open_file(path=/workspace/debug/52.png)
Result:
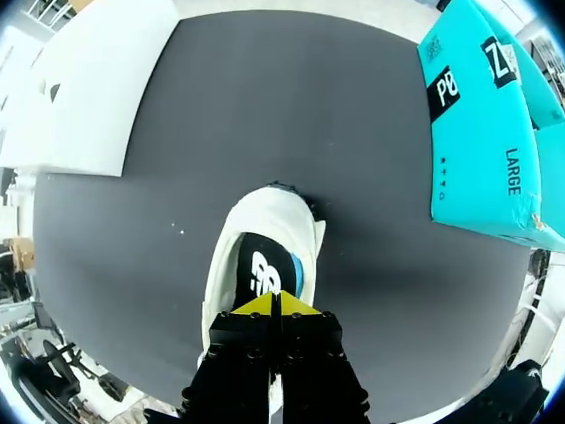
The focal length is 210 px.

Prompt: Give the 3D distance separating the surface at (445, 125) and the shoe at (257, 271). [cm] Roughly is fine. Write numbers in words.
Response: twenty-six centimetres

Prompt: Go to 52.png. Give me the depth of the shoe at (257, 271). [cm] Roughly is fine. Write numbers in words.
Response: fourteen centimetres

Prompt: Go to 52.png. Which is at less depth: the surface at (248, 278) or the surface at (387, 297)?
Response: the surface at (248, 278)

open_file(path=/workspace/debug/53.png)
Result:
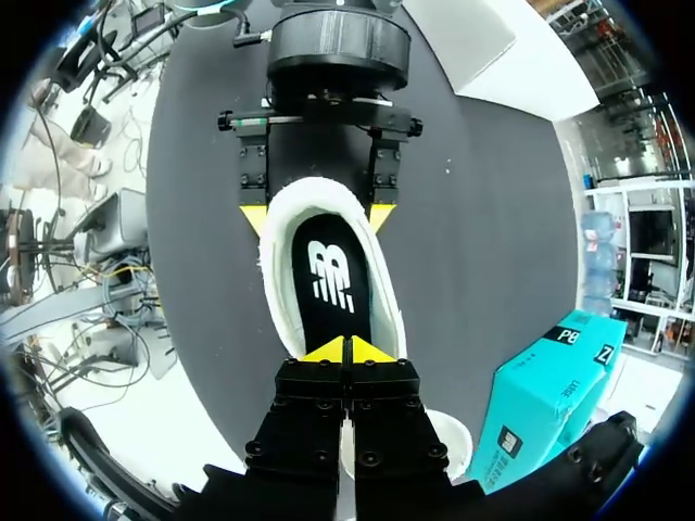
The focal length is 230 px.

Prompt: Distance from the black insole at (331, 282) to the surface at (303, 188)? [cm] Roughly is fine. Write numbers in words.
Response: nine centimetres

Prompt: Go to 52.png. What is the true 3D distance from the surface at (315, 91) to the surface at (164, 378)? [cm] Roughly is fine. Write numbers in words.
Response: forty-seven centimetres

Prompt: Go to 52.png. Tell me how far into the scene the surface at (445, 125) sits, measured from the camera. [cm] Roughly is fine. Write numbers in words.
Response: eighteen centimetres

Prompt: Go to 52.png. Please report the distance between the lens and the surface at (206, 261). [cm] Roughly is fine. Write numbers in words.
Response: twenty-two centimetres

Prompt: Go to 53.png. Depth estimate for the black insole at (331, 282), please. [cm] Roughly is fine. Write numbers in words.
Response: eighteen centimetres

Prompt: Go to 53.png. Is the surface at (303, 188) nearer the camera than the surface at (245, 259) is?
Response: yes

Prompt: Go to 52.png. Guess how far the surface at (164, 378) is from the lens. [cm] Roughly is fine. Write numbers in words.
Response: twenty-two centimetres

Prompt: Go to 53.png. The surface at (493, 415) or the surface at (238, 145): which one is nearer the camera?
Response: the surface at (238, 145)

